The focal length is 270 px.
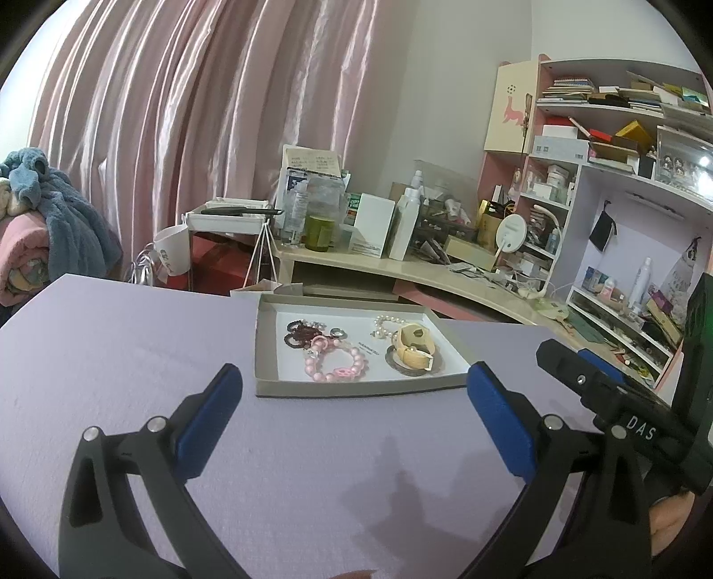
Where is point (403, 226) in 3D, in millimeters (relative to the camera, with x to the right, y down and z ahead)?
(154, -210, 864)

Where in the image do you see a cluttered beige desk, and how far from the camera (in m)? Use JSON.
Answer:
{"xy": [401, 267], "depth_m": 0.850}

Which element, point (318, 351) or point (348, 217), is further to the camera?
point (348, 217)

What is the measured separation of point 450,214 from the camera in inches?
43.67

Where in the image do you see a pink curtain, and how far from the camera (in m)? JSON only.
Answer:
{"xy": [201, 111], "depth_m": 0.722}

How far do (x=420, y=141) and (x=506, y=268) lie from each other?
672 mm

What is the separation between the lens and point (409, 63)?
88.7cm

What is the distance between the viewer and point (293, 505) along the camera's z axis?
159 millimetres

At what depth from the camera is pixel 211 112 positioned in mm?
760

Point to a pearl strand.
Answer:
(386, 323)

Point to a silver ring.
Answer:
(336, 333)

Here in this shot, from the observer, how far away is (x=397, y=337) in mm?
381

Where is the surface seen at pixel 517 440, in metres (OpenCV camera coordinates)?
(0.051, 0.047, 0.066)

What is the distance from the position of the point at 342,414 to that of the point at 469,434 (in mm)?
147

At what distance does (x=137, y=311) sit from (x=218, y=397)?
0.36m

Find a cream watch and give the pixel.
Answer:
(412, 344)

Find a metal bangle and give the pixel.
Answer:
(403, 366)

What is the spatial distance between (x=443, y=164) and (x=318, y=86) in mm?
659

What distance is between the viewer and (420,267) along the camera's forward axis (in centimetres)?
90.1

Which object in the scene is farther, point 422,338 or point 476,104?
point 476,104

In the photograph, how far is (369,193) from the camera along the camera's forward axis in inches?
44.38

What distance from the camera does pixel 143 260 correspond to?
66.2cm

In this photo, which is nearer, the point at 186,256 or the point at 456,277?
the point at 186,256
